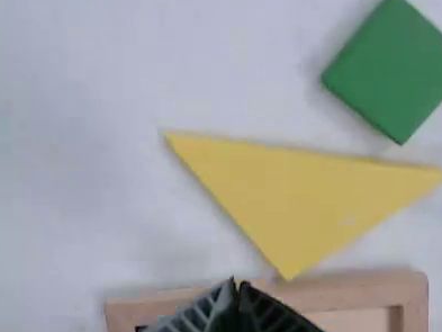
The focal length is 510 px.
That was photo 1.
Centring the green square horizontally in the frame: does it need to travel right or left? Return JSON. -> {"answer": "left"}
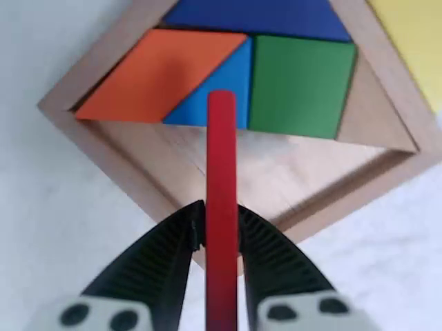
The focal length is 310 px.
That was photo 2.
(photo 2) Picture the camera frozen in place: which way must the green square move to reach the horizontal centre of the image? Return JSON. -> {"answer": "left"}
